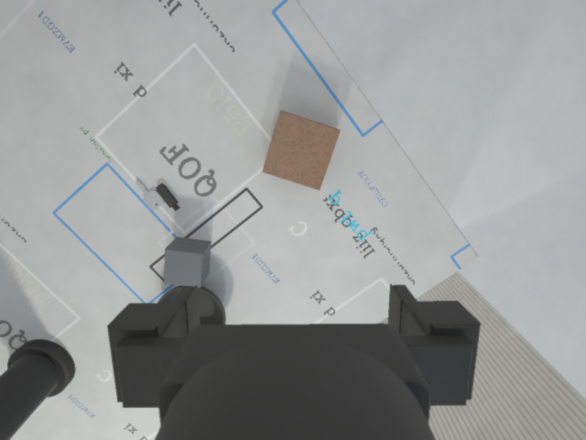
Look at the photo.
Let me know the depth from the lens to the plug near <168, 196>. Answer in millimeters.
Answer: Roughly 466 mm.
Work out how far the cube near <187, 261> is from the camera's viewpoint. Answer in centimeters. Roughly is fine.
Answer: Roughly 45 cm.
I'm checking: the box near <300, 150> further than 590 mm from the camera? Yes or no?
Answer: No.
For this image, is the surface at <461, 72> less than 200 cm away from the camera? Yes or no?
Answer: Yes.
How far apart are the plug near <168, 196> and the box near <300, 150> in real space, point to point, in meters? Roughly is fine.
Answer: Roughly 0.18 m.
